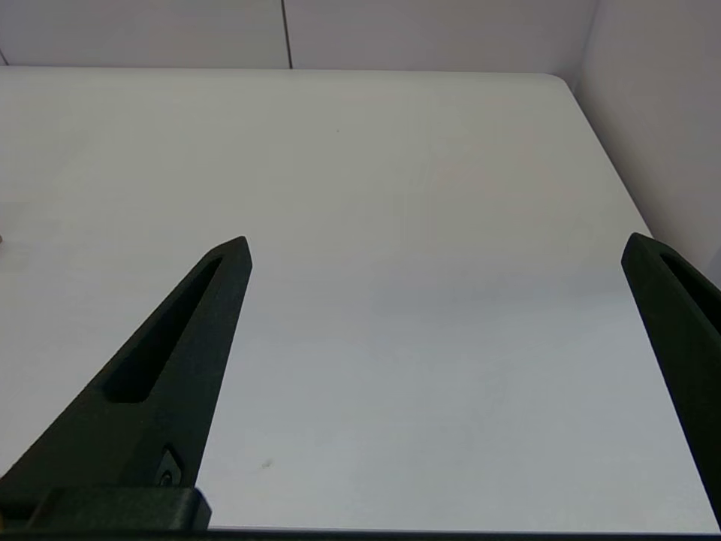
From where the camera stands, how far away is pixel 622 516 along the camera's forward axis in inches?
9.43

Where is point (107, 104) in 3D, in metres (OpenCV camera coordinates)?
(-0.314, -0.206, 0.622)

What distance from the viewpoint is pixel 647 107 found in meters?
0.466

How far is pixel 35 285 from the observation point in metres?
0.384

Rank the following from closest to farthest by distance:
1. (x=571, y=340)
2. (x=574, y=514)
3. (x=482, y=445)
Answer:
(x=574, y=514), (x=482, y=445), (x=571, y=340)

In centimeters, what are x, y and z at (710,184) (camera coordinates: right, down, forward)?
(27.8, -6.8, 36.6)

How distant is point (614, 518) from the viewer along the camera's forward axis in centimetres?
23.9

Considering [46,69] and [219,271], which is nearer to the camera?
[219,271]

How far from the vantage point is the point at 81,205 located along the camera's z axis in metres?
0.463

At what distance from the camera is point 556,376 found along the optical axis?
1.000 ft

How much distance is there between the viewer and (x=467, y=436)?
278mm

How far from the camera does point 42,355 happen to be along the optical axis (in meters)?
0.333

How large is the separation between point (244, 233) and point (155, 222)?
8.5cm

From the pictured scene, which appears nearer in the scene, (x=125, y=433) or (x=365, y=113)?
(x=125, y=433)

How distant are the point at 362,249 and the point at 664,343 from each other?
314 mm

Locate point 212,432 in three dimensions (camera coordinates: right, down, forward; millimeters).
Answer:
(-85, 94, 286)

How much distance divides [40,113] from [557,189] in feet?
1.995

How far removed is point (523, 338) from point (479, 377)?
1.86 inches

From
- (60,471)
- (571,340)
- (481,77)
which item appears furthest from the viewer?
(481,77)

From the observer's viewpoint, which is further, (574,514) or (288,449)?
(288,449)

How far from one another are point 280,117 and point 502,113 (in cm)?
26.9

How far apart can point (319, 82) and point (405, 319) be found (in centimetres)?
43.1

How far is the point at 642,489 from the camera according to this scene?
0.249 m
